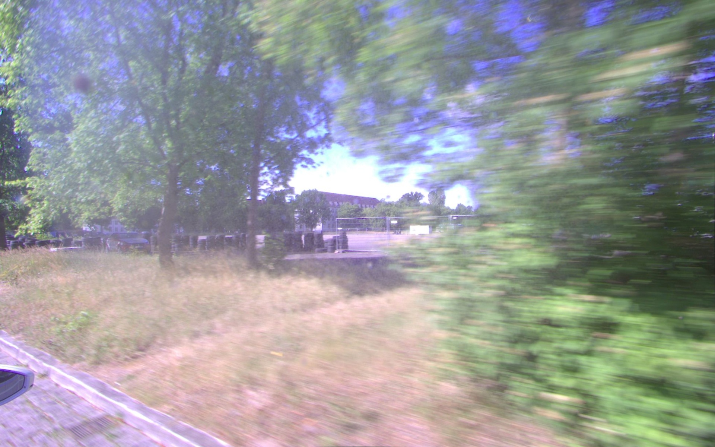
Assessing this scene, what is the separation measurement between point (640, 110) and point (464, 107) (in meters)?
0.70

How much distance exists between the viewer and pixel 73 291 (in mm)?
6684

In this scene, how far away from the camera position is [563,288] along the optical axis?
2.92 m

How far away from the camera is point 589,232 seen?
179 cm

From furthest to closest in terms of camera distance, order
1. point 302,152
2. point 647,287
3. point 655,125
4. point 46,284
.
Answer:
point 302,152, point 46,284, point 647,287, point 655,125

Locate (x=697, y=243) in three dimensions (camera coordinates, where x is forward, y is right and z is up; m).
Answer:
(2.79, 2.59, -0.10)

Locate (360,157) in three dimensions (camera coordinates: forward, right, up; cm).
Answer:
(295, 2, 57)

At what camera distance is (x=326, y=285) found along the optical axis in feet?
22.7

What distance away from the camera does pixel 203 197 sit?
42.1ft

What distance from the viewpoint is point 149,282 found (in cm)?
802

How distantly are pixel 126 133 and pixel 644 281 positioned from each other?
758cm

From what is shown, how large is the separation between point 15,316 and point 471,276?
24.1 feet

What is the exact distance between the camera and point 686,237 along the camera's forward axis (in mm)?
2302

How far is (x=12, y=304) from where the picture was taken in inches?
263

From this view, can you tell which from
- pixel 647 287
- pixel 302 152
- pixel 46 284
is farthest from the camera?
pixel 302 152

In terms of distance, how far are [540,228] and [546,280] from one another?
429mm

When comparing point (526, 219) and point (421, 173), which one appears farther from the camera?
point (421, 173)

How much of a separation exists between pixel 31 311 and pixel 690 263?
8.63 metres

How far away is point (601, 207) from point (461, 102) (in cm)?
104

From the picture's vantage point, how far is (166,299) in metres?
6.12

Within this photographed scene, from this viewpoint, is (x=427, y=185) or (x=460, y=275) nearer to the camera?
(x=460, y=275)

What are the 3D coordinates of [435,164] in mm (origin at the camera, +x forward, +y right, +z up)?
(3001, 639, 523)
